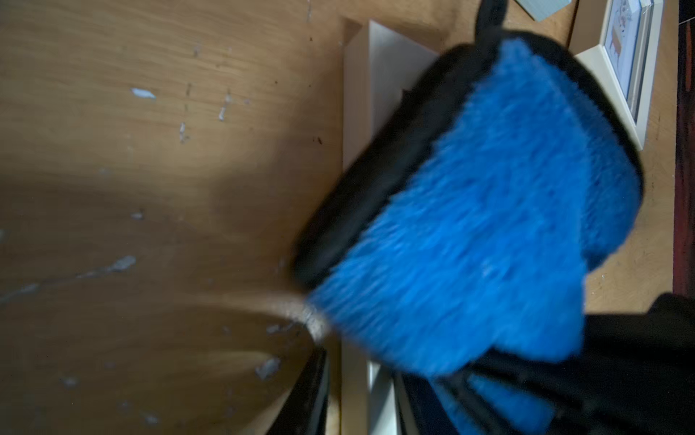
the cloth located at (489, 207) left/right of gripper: Right.
